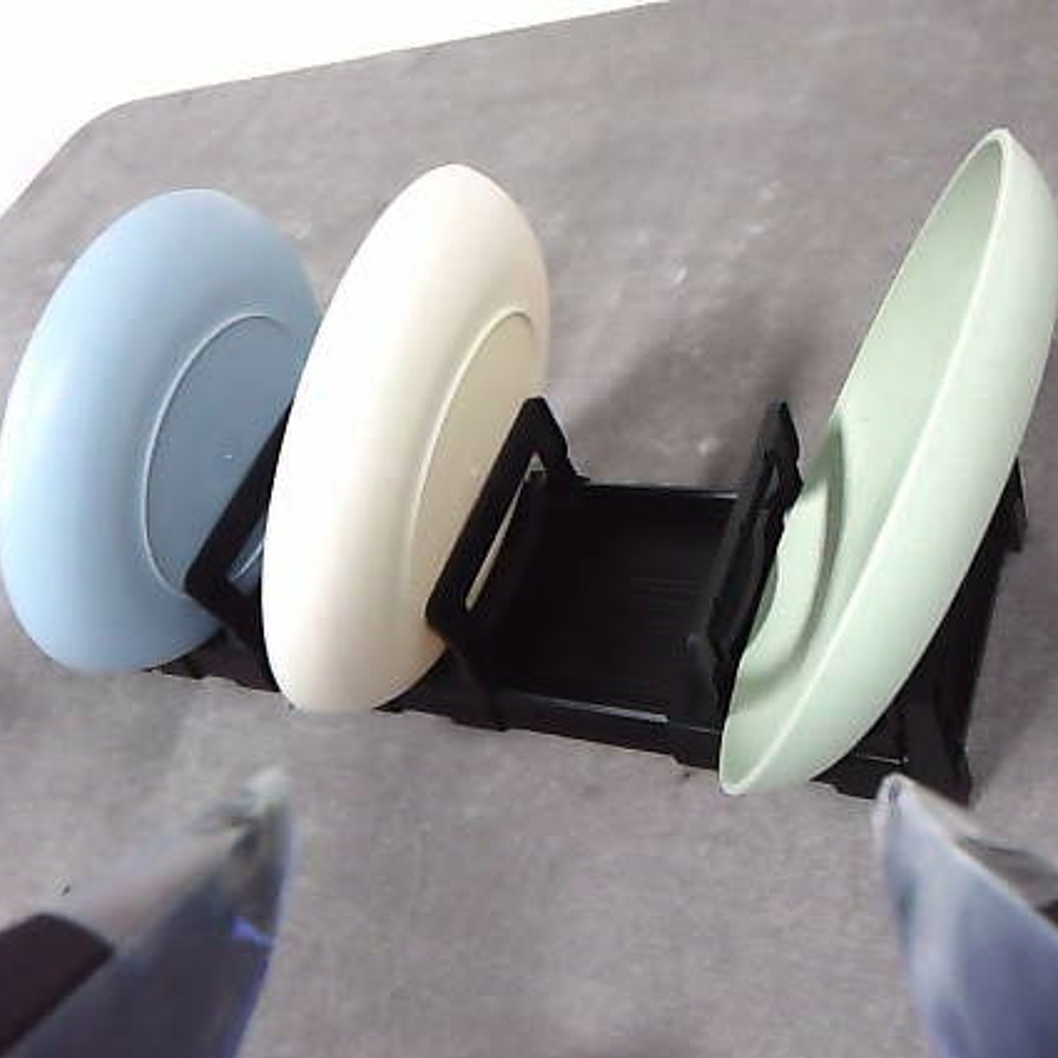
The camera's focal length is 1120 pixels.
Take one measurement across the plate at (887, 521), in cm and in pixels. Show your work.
True span ≈ 16.3 cm
Edges: (774, 785), (1038, 170)
Span in pixels = √((1038 − 774)² + (785 − 170)²) = 669 px
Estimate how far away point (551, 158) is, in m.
0.679
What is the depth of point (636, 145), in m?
0.655
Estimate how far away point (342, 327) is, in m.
0.309
